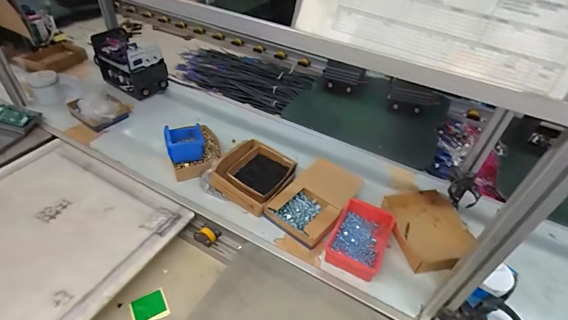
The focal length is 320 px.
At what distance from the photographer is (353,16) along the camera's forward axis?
16.71 inches

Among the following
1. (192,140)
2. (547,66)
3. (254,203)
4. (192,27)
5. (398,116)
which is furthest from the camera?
(192,27)

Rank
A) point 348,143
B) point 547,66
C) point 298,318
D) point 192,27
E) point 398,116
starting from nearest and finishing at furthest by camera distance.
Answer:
point 547,66
point 298,318
point 348,143
point 398,116
point 192,27

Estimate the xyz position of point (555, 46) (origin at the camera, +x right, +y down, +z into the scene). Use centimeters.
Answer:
(28.6, -11.9, 33.7)

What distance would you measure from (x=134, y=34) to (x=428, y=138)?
2021 millimetres

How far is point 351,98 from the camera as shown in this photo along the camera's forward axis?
1371mm

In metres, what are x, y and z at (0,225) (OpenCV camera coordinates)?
(-0.763, 0.177, 0.862)

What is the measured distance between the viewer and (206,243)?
86.5 cm

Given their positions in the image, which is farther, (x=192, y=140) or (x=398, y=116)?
(x=398, y=116)

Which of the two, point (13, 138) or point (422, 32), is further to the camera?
point (13, 138)

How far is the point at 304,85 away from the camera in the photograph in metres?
1.598

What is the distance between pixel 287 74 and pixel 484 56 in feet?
4.335

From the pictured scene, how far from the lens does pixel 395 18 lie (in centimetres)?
41.0

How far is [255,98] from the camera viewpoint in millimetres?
1509

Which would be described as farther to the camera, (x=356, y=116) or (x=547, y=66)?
(x=356, y=116)

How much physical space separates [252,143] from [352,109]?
20.03 inches

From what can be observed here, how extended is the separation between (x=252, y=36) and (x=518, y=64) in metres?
1.693

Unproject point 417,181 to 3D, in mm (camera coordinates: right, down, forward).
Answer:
(439, 71, 1049)

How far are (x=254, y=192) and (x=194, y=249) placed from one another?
223 millimetres

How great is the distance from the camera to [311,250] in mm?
817

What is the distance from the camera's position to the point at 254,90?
155.9cm

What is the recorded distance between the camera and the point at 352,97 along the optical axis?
1.374m

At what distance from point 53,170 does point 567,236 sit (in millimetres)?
1558
